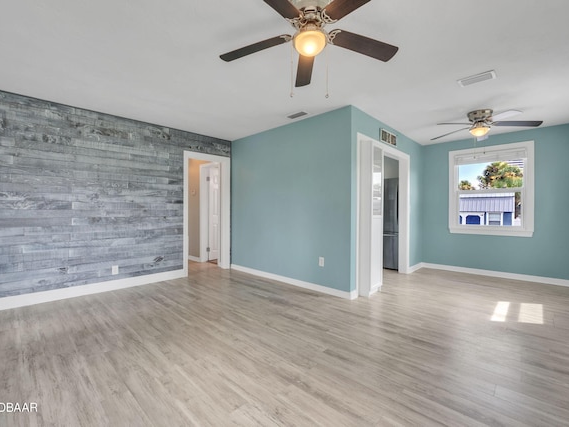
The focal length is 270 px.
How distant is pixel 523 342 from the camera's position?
2558mm

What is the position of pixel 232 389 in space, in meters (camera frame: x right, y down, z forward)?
(-0.35, 1.18, 1.83)

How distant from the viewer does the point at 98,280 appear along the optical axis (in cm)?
388

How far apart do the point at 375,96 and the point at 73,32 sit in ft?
9.94

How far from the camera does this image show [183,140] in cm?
481

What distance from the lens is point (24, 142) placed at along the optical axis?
3.29 meters

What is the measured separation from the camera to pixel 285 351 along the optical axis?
232 centimetres

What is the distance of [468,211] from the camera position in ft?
17.8

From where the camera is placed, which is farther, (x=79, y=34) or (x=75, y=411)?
(x=79, y=34)

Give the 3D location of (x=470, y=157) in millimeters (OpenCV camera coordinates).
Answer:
(3564, -1079, 5350)

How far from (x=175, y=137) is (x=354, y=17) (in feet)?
12.0

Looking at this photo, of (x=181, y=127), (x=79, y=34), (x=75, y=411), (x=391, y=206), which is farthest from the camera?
(x=391, y=206)

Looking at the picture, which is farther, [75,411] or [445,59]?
[445,59]

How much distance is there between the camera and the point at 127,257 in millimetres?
4152

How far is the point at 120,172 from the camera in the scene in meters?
4.07

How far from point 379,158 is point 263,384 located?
10.9 feet

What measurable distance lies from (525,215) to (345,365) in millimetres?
4703

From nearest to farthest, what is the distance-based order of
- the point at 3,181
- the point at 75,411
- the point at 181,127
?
the point at 75,411, the point at 3,181, the point at 181,127

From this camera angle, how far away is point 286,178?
4522mm

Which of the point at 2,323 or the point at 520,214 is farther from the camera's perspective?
the point at 520,214

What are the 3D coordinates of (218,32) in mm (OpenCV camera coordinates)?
(-523, -1423, 2128)

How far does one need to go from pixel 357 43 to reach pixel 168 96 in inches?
96.8

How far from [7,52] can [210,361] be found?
10.6ft
